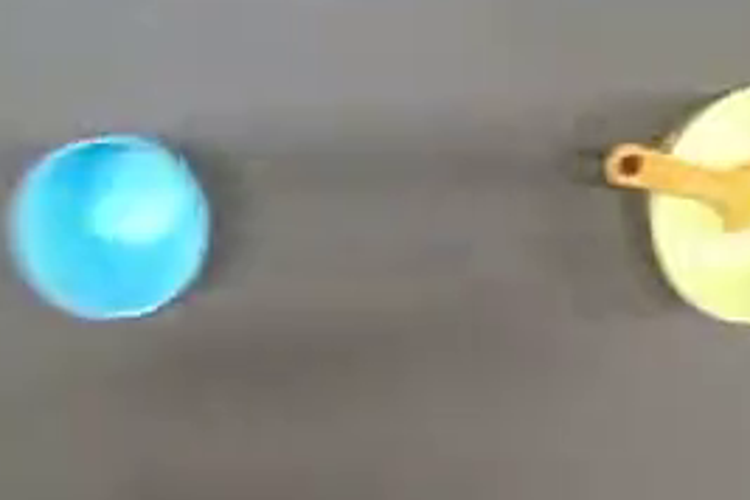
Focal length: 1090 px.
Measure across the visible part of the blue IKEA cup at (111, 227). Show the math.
True size ≈ 8.5 cm
Opposite edges: (7, 227), (212, 227)
Apparent size = 212 - 7 = 205 px
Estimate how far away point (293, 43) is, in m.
0.514
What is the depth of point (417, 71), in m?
0.526
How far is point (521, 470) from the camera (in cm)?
59.5
